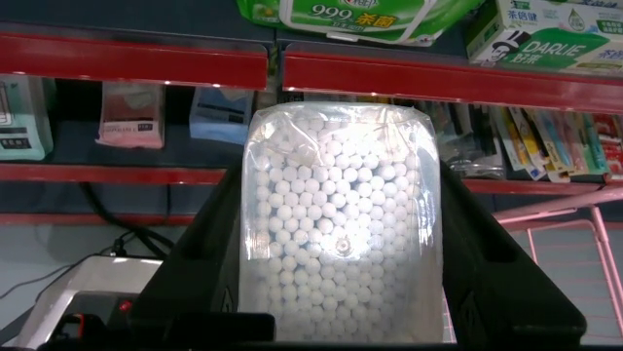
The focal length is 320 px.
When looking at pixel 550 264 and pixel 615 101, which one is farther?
pixel 550 264

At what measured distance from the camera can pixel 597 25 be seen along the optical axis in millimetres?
291

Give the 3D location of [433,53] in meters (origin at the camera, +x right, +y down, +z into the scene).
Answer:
(0.119, -0.121, 0.305)

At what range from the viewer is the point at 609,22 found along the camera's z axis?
29.6 centimetres

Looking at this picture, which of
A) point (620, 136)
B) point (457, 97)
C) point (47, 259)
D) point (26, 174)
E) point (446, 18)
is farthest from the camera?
point (47, 259)

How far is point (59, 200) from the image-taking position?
1.030 m

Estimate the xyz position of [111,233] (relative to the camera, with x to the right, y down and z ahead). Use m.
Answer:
(-0.687, 0.187, 1.100)

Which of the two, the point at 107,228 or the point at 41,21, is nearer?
the point at 41,21

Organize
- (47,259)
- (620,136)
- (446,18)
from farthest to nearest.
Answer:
(47,259)
(620,136)
(446,18)

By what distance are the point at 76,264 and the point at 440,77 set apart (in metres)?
1.249

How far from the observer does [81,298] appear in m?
0.878

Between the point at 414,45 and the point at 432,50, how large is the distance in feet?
0.071

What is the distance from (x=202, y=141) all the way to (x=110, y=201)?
0.547 m

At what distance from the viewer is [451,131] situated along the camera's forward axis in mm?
704

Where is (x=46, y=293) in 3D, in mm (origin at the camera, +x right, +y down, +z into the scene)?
(-778, 336, 937)

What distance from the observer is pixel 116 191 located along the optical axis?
101.6 cm

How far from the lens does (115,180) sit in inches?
26.75

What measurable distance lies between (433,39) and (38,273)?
1.380 meters

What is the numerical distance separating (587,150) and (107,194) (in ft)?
4.436

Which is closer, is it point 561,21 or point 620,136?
point 561,21

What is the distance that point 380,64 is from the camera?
304mm

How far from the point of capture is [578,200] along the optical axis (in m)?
0.451

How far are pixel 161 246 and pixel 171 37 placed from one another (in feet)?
3.216
